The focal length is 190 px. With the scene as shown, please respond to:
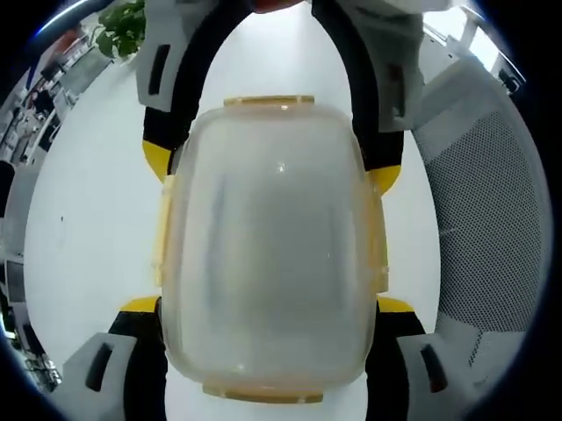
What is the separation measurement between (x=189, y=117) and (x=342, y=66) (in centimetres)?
30.8

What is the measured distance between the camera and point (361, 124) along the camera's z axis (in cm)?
7.8

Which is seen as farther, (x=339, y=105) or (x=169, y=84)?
(x=339, y=105)

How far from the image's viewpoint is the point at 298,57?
251 millimetres

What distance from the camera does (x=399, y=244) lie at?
0.147 meters

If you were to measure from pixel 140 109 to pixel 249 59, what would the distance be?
22.3cm

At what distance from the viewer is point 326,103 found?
205mm

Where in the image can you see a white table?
(96, 218)

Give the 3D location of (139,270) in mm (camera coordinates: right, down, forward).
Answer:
(-146, 62, 151)

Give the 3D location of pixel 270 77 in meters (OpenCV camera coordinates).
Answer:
(-0.008, -0.204, 0.228)

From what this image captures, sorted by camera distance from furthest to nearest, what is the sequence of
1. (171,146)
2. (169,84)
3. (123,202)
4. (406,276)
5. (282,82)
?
(282,82) → (123,202) → (406,276) → (171,146) → (169,84)

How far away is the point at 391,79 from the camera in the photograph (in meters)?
0.050

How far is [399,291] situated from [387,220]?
0.229 ft

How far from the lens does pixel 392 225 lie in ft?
0.502

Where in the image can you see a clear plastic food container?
(272, 254)

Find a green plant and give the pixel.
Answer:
(124, 26)

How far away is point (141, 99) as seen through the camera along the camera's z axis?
0.204ft

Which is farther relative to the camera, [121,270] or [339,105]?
[339,105]

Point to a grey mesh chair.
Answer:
(493, 218)

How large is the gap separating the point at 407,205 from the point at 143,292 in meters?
0.288

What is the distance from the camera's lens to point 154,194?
17.7 cm
